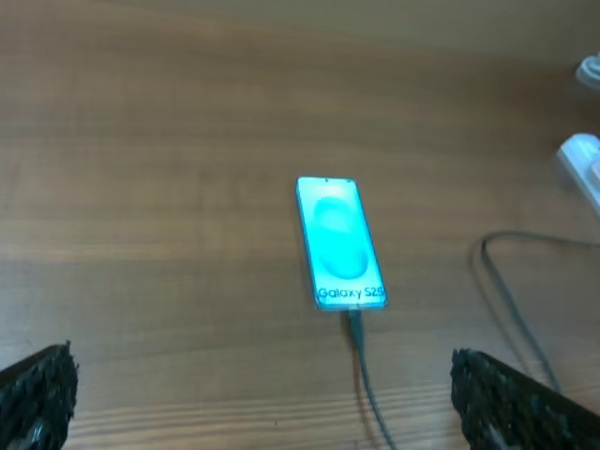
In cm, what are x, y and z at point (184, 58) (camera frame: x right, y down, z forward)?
(-14.6, -21.0, 50.0)

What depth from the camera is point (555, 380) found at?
39.5 centimetres

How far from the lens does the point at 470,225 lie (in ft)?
1.57

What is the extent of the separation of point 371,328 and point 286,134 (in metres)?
0.24

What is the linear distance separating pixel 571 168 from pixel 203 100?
525 millimetres

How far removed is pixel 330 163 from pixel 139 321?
0.886 ft

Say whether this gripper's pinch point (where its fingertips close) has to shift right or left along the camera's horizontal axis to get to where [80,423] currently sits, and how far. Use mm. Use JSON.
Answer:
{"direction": "left", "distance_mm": 141}

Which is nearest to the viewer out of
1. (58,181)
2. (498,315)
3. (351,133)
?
(58,181)

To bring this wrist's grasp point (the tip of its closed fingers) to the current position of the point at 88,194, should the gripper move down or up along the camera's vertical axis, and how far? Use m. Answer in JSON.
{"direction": "up", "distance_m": 0.062}

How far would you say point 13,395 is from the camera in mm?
70

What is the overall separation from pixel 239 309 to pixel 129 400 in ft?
0.35

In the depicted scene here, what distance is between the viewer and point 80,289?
1.018 feet

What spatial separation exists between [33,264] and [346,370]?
0.885 ft

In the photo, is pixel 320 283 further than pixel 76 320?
Yes

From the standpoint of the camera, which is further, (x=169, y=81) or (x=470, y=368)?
(x=169, y=81)

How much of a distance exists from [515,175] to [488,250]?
0.502 feet

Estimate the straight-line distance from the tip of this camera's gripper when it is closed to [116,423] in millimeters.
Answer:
234

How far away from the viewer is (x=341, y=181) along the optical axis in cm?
44.4

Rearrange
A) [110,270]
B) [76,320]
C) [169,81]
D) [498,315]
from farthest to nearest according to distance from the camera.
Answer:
[169,81], [498,315], [110,270], [76,320]

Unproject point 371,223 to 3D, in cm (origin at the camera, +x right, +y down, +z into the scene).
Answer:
(7.5, -0.2, 43.7)

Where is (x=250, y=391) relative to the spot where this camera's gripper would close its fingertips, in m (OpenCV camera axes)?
(-0.030, 0.094, 0.212)

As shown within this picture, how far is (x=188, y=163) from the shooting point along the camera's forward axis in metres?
0.41

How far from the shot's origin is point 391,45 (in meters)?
0.66

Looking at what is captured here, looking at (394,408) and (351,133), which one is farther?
(351,133)

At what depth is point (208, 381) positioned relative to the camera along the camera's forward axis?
30.2 centimetres

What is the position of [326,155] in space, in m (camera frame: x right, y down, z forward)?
(0.030, -0.080, 0.474)

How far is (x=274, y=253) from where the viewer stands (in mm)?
381
